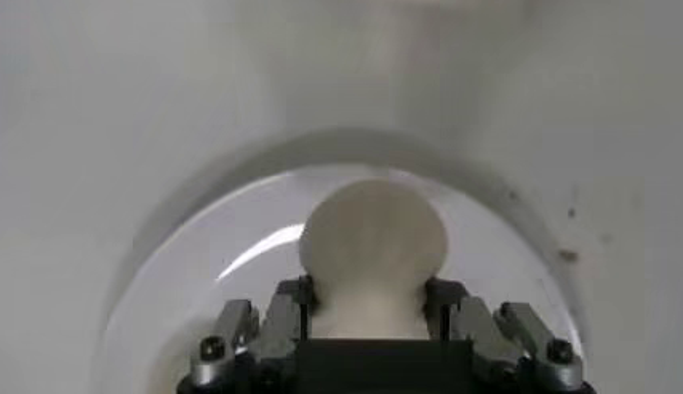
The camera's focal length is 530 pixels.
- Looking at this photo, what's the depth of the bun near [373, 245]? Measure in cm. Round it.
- It's 23 cm away.
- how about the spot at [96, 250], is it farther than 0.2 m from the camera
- Yes
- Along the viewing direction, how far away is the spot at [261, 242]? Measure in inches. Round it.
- The spot at [261, 242] sits about 13 in away.
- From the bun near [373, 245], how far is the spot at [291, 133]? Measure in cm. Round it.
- Best guess: 14 cm.
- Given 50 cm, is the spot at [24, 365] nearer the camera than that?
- Yes
